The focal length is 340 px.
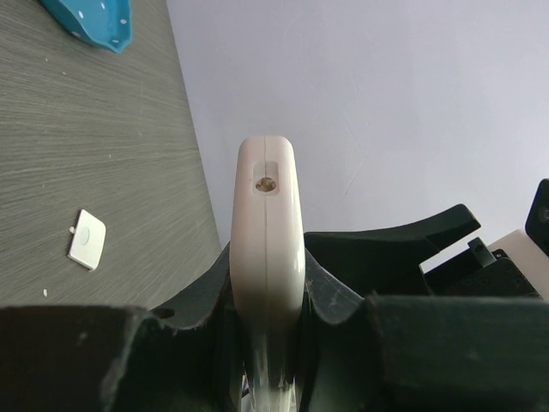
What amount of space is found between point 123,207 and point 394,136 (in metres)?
0.597

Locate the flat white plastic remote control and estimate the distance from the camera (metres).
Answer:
[268,232], 0.075 metres

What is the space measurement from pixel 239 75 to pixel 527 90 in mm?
627

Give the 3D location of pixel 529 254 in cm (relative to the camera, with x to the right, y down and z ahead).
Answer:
(15.2, 2.8, 20.0)

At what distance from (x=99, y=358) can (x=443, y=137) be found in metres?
0.835

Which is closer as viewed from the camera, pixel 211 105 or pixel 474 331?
pixel 474 331

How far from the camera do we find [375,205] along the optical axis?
0.781m

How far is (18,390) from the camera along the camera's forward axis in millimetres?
31

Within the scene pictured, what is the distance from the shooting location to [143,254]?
0.407 meters

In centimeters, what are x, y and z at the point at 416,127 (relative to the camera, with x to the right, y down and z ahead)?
(31.5, -17.9, 74.7)

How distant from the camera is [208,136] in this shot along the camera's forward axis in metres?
0.766

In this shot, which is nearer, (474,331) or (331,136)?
(474,331)

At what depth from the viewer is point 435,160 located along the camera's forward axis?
75.8 centimetres

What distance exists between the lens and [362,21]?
0.714 metres

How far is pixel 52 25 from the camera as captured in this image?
0.314 metres

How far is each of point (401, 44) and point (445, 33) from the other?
0.307 feet

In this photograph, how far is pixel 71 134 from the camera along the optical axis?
1.023ft

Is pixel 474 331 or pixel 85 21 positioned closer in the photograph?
pixel 474 331
